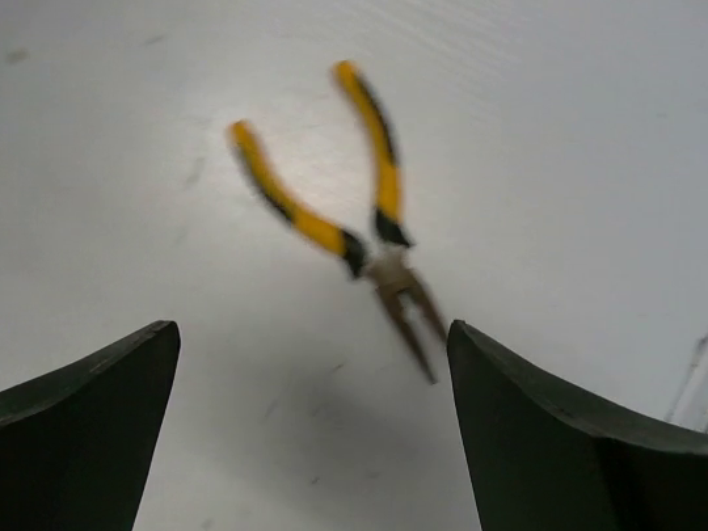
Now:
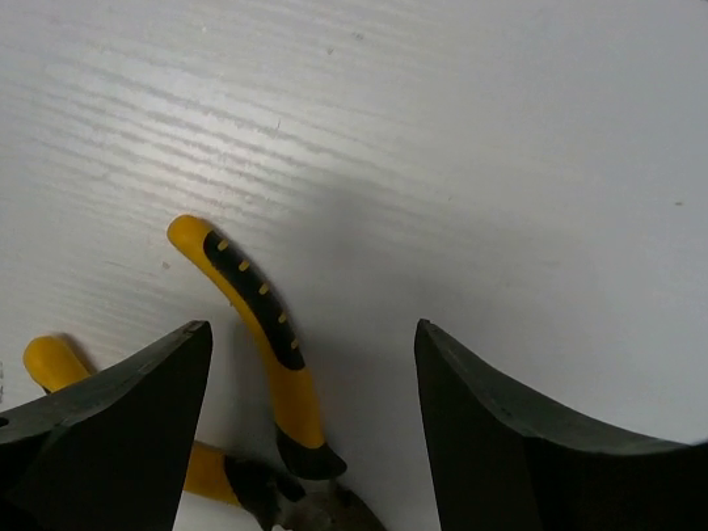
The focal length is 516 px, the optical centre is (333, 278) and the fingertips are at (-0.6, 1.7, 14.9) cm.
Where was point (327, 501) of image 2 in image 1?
[397, 265]
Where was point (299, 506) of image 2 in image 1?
[379, 263]
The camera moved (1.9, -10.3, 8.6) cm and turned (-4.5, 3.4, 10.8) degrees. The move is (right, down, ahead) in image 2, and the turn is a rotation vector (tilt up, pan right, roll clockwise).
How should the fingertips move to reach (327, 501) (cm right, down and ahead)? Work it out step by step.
Same point in image 1: (397, 265)
Lens distortion: small
With the camera's turn undone = (397, 265) rotated by (4.5, -3.4, -10.8) degrees = (359, 216)
Shift in y = 216 − 501 = -285 px
Pixels from centre = 216 − 278 = -62 px
Depth = (focal length × move down − pixels from centre × move ahead) ÷ shift = (516 × (-10.3) − (-62) × 8.6) ÷ (-285) = (-5314.8 − (-533.2)) ÷ (-285) = -4781.6 ÷ (-285) = 16.8 cm
Right of the camera = (x − centre x) × depth ÷ focal length = (327 − 333) × 16.8 ÷ 516 = -0.2 cm
Down from the camera = (y − centre y) × depth ÷ focal length = (501 − 278) × 16.8 ÷ 516 = 7.3 cm
Offset = (right, down, depth) − fingertips = (-0.2, 7.3, 16.8) − (-0.6, 1.7, 14.9) = (0.4, 5.6, 1.9) cm
Between the fingers? no
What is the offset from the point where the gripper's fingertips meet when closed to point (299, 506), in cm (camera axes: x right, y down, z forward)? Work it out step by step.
Same point in image 1: (379, 263)
Lens distortion: small
With the camera's turn undone = (379, 263) rotated by (4.5, -3.4, -10.8) degrees = (341, 217)
Shift in y = 217 − 506 = -289 px
Pixels from centre = 217 − 278 = -61 px
Depth = (focal length × move down − pixels from centre × move ahead) ÷ shift = (516 × (-10.3) − (-61) × 8.6) ÷ (-289) = (-5314.8 − (-524.6)) ÷ (-289) = -4790.2 ÷ (-289) = 16.6 cm
Right of the camera = (x − centre x) × depth ÷ focal length = (299 − 333) × 16.6 ÷ 516 = -1.1 cm
Down from the camera = (y − centre y) × depth ÷ focal length = (506 − 278) × 16.6 ÷ 516 = 7.3 cm
Offset = (right, down, depth) − fingertips = (-1.1, 7.3, 16.6) − (-0.6, 1.7, 14.9) = (-0.5, 5.6, 1.7) cm
Between the fingers? no
